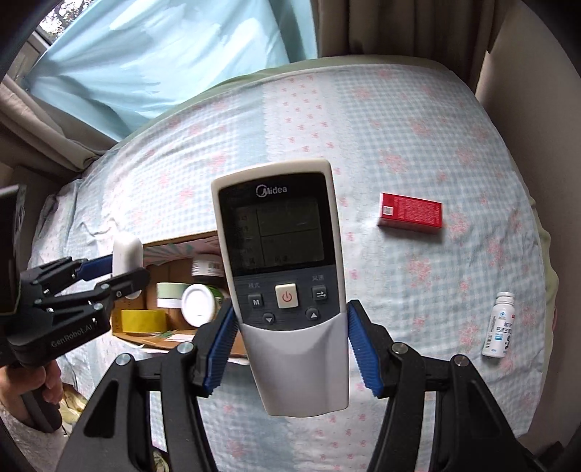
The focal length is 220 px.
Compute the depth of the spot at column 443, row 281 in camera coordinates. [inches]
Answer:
12.3in
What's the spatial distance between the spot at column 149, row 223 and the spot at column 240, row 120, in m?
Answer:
0.356m
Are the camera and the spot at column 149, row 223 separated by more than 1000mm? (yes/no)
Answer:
No
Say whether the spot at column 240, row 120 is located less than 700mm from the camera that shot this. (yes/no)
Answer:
Yes
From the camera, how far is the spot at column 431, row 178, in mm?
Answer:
353mm
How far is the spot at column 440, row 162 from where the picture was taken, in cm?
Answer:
35.4cm
